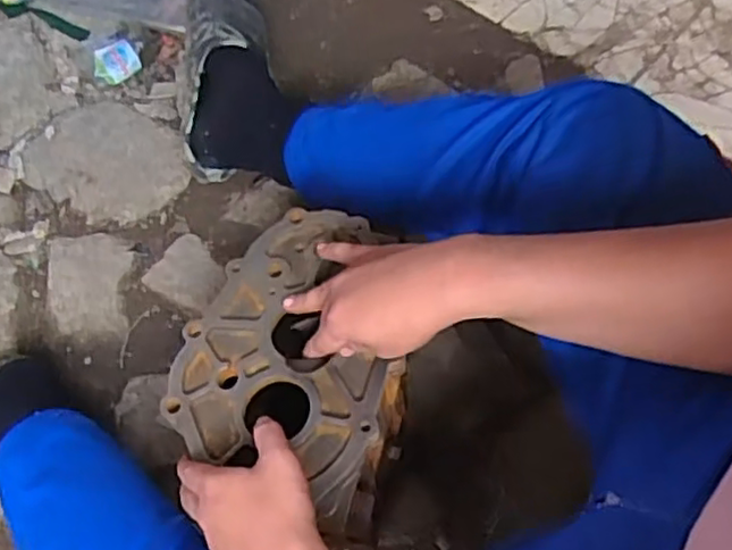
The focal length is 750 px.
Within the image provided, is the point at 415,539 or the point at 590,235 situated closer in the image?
the point at 590,235

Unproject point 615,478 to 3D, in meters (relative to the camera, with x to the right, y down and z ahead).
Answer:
(0.169, 0.139, 0.528)

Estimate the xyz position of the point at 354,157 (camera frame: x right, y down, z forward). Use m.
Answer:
(-0.013, -0.125, 0.814)

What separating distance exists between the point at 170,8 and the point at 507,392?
2.449ft

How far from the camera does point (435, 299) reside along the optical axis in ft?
1.741

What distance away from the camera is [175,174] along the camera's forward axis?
39.72 inches

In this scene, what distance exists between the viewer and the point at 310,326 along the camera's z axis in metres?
0.684

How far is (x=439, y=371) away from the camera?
844 millimetres

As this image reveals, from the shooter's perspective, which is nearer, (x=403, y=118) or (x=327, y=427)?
(x=327, y=427)

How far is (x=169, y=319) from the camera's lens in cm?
93.0

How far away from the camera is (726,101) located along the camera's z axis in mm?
1091

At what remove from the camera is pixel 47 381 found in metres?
0.863

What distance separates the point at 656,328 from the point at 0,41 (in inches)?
39.06

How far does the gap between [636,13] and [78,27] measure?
82.4 centimetres

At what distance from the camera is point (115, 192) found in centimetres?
100.8

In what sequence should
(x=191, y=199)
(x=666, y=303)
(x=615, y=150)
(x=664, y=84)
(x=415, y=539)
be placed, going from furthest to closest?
1. (x=664, y=84)
2. (x=191, y=199)
3. (x=415, y=539)
4. (x=615, y=150)
5. (x=666, y=303)

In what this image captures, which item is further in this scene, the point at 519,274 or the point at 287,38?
the point at 287,38

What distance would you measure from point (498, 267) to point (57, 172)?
73.8 centimetres

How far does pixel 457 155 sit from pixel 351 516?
0.369 m

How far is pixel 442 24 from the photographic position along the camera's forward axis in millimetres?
1144

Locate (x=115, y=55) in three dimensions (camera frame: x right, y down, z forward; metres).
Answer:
(-0.359, -0.314, 1.055)

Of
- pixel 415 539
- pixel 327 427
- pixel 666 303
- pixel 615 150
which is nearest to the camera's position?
pixel 666 303

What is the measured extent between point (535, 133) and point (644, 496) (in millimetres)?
339
